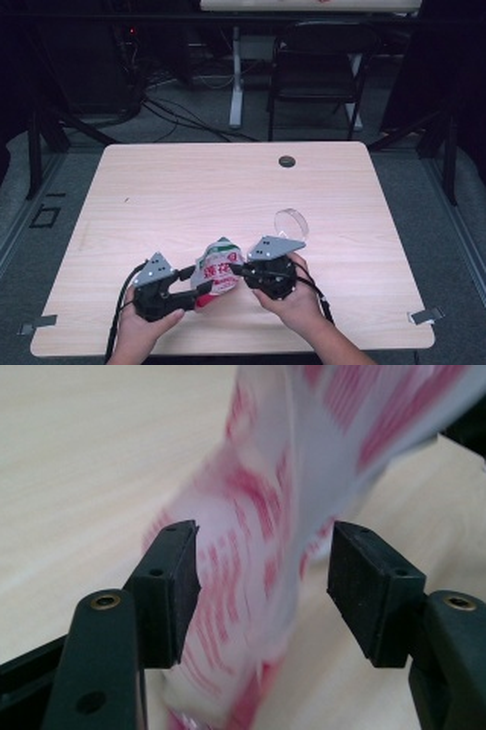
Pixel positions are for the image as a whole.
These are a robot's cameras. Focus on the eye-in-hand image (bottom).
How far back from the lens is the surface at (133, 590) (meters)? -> 0.078 m
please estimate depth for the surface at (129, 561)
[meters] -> 0.210 m
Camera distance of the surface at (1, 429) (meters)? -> 0.270 m
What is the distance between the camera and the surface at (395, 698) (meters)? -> 0.188 m
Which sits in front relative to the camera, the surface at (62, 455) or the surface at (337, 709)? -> the surface at (337, 709)
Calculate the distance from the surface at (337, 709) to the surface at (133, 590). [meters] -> 0.147 m
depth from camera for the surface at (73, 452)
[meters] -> 0.269 m
